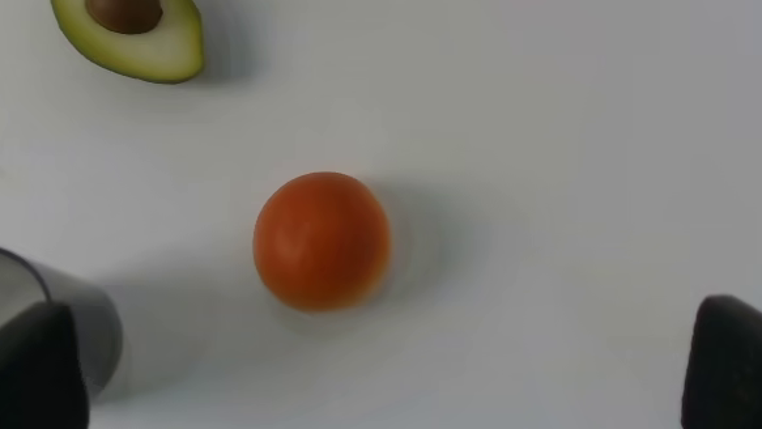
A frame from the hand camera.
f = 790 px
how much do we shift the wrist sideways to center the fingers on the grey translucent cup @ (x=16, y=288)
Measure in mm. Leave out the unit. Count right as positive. -140
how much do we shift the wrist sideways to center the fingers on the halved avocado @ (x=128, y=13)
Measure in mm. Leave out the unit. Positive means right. -111
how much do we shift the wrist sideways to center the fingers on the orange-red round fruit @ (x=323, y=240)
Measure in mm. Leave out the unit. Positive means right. -12
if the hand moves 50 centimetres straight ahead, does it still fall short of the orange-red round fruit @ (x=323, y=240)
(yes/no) No.
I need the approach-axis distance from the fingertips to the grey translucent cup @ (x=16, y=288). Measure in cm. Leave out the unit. 18.8
